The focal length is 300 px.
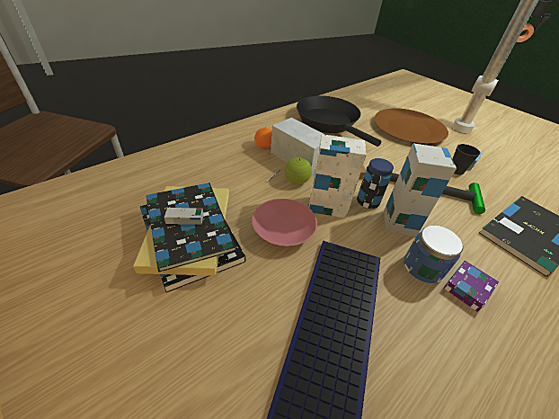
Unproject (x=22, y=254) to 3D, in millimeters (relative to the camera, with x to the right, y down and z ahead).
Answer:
(-528, 92, 607)

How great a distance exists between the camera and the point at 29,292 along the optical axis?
1.796 feet

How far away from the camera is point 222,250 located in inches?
22.83

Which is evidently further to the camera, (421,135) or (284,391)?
(421,135)

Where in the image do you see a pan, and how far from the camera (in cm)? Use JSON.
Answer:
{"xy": [332, 115], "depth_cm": 115.7}

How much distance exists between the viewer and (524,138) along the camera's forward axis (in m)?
1.139

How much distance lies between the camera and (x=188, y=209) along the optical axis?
0.625 m

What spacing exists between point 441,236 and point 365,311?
0.219m

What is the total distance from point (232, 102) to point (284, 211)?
2.109 metres

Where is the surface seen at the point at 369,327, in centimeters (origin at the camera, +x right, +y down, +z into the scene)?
(16.1, 21.1, 53.1)

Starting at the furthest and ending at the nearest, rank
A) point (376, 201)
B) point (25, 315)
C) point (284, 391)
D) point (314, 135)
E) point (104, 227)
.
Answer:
1. point (314, 135)
2. point (376, 201)
3. point (104, 227)
4. point (25, 315)
5. point (284, 391)

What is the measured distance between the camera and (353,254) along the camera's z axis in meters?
0.645

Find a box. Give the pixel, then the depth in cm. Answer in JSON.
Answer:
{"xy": [295, 141], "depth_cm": 83.8}

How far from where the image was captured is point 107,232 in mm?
663

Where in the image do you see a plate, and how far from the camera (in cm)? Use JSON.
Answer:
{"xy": [411, 125], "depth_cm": 114.2}

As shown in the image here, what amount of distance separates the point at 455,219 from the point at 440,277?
23.9cm

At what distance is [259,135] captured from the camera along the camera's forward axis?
917mm

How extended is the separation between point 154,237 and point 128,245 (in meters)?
0.096

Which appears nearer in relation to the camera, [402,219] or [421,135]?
[402,219]

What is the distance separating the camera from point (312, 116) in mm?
1140
